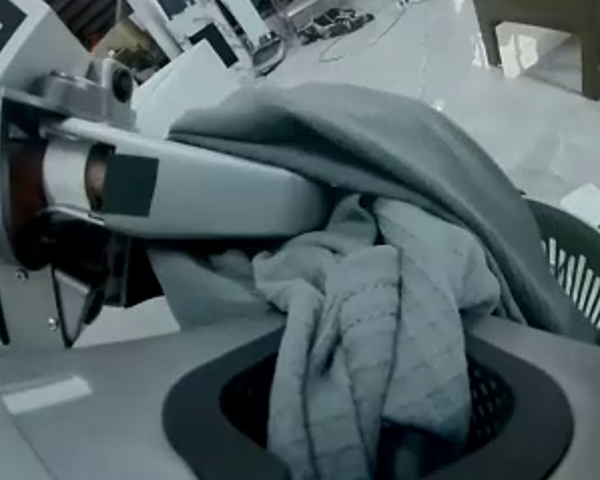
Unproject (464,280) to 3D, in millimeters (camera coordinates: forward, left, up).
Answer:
(78, -44, -13)

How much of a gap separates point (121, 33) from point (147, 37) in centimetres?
30.1

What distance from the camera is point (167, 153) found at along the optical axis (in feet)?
0.30

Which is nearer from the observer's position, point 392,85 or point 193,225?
point 193,225

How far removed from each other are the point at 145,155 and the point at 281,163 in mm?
43

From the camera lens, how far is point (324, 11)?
7.584ft

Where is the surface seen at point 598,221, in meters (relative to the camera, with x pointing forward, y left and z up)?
(0.396, -0.537, -0.003)

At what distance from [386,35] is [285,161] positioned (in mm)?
1823

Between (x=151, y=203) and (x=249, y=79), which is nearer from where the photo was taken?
(x=151, y=203)

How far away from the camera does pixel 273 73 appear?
211.3cm

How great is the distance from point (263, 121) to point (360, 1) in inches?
123.71

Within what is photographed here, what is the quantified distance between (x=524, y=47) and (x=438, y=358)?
4.062ft

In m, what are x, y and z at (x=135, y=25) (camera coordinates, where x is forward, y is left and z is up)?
(2.593, 1.850, 2.050)

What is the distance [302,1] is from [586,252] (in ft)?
10.65

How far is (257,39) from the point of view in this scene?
8.258 feet

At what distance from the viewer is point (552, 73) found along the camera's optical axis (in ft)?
2.04

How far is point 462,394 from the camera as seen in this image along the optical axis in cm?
7.0

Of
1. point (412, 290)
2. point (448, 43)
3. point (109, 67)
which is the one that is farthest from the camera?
point (448, 43)

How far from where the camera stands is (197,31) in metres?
2.17

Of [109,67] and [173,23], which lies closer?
[109,67]

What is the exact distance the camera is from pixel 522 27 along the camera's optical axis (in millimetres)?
802

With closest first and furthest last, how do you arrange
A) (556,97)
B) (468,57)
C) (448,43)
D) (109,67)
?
(109,67)
(556,97)
(468,57)
(448,43)

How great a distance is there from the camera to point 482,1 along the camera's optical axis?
2.021 ft
